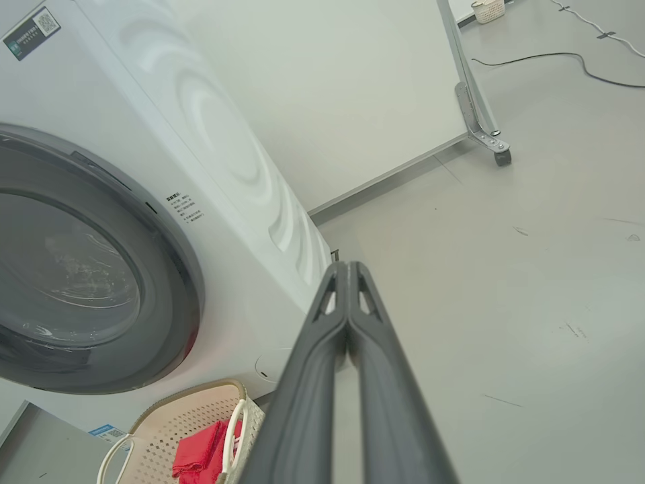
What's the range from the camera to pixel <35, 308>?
About 0.575 meters.

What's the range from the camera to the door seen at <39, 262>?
About 0.529 meters.

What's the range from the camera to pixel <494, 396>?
About 0.470 meters.

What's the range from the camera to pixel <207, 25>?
About 0.867 meters.

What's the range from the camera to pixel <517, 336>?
About 0.526 meters.

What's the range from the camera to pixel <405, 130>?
About 1.030 meters.

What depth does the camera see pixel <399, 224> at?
About 0.979 meters.

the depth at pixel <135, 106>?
About 0.409 meters.

